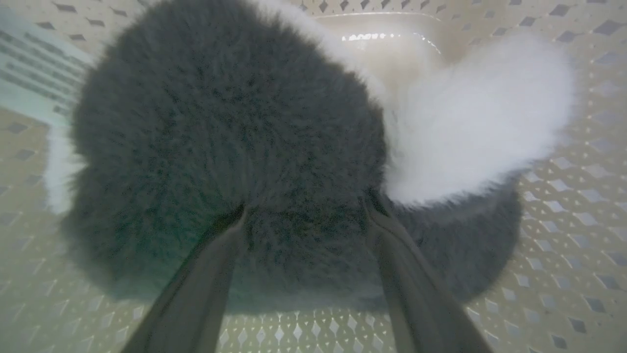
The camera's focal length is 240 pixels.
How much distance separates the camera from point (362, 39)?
Point (362, 39) sits about 6.5in away.
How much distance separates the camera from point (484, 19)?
Point (484, 19) sits about 5.0in away.
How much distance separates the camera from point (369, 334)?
Point (369, 334) sits about 5.6in away.
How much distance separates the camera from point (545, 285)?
Point (545, 285) sits about 4.5in away.
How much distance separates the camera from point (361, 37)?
Point (361, 37) sits about 6.4in away.
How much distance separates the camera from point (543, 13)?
Point (543, 13) sits about 3.9in away.
